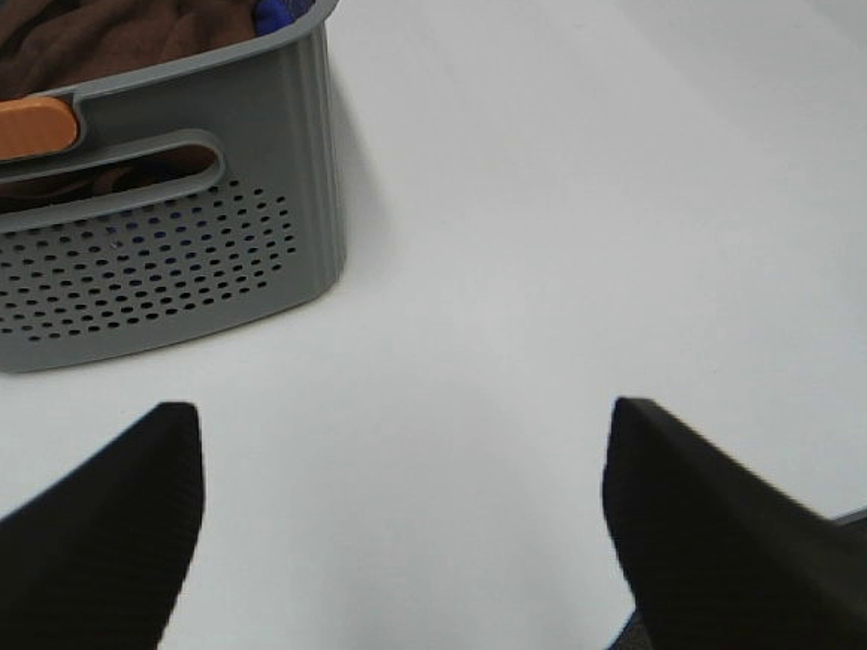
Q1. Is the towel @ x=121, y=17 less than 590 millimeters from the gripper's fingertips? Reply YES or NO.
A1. YES

